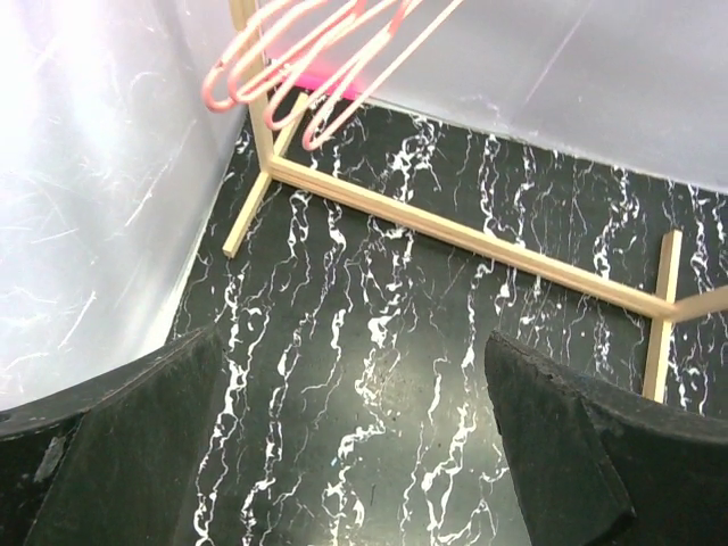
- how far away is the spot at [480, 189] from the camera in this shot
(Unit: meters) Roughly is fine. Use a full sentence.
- The camera is separated from the spot at [480, 189] by 0.67 m.
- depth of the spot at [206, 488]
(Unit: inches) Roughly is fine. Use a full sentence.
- The spot at [206, 488] sits 20 in from the camera.
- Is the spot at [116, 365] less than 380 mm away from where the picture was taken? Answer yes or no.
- No.
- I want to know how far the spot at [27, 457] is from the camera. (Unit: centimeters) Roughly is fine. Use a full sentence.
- The spot at [27, 457] lies at roughly 6 cm from the camera.
